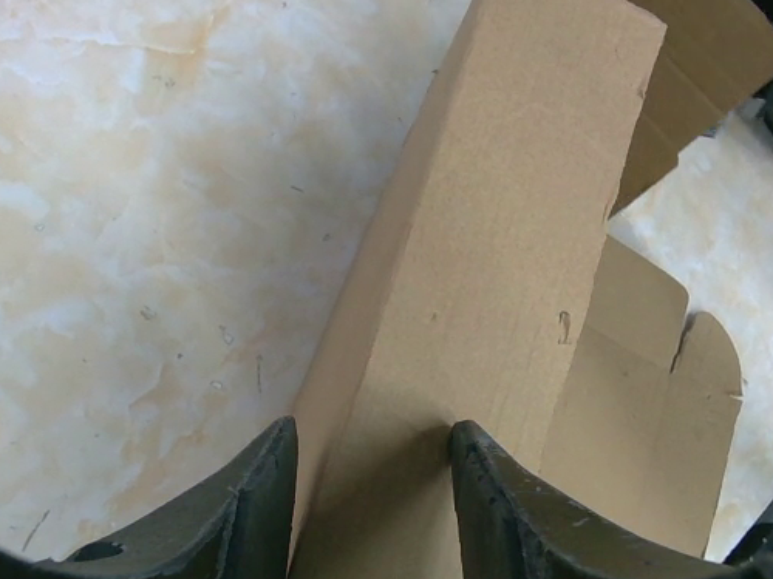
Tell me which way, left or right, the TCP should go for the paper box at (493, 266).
right
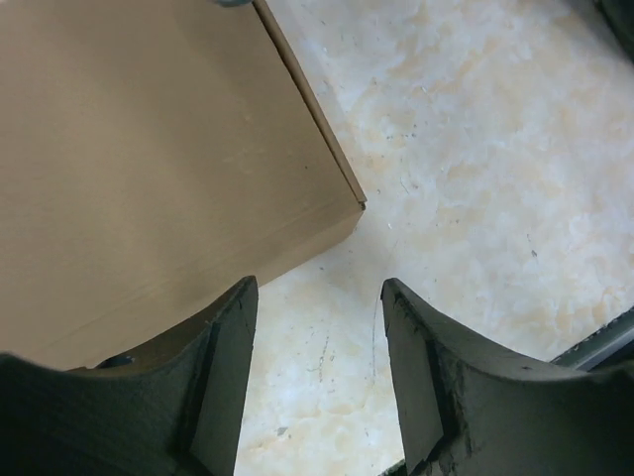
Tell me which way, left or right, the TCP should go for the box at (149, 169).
left
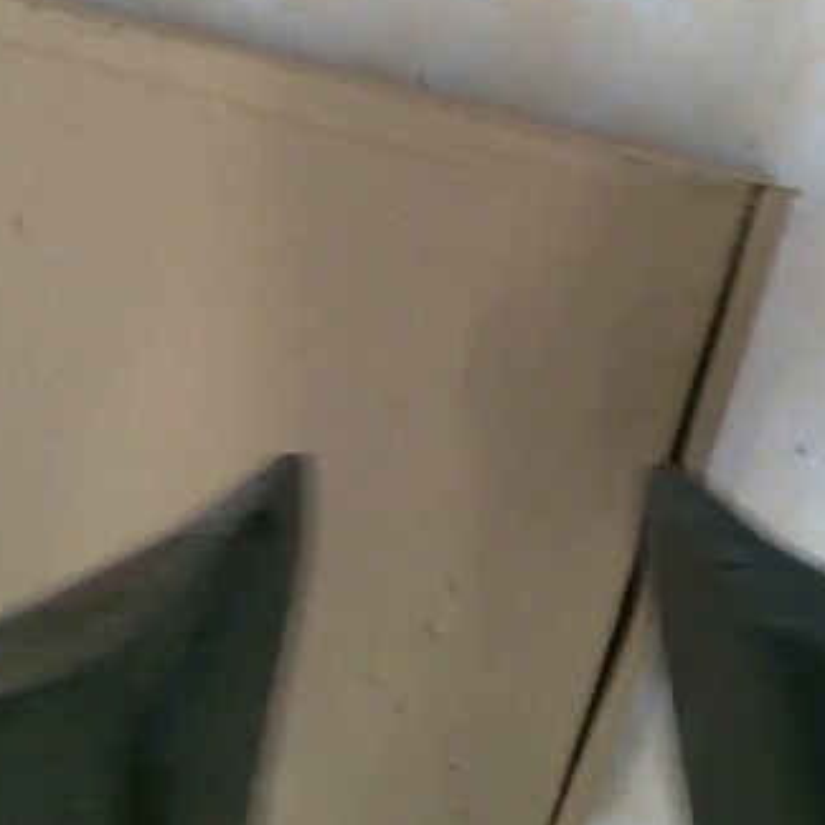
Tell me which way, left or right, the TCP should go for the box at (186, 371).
left
